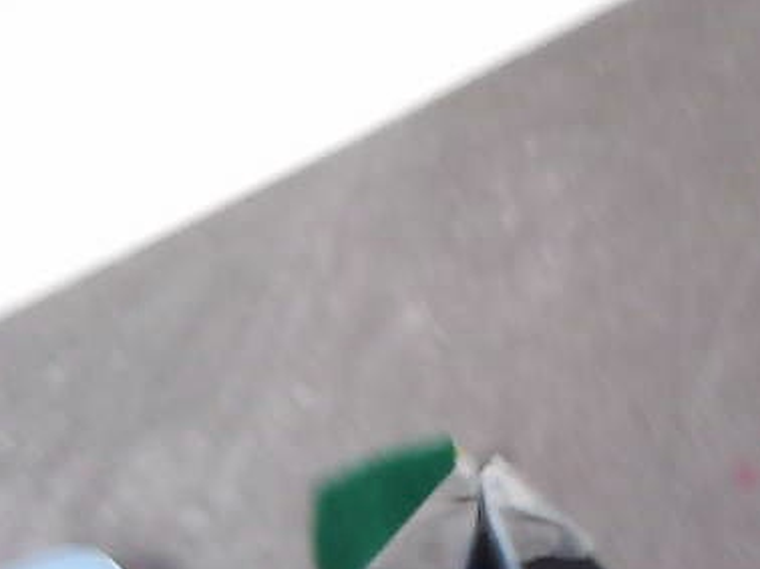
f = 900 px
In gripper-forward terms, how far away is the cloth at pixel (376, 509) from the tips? approx. 18.1 cm
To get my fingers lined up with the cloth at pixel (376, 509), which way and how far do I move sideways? 4.0 cm left
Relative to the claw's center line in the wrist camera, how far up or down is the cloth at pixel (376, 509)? 12.2 cm down
